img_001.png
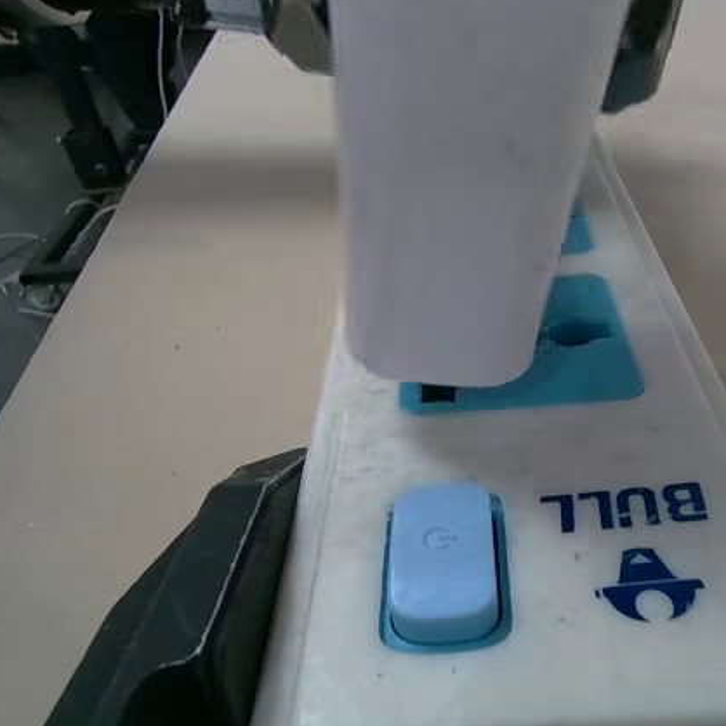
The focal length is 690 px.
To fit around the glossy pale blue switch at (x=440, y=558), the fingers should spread 0.01 metres.
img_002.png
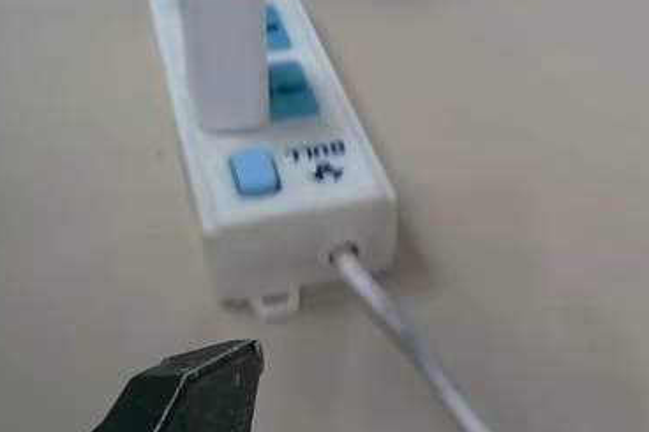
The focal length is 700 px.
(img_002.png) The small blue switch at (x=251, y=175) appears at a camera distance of 0.21 metres.
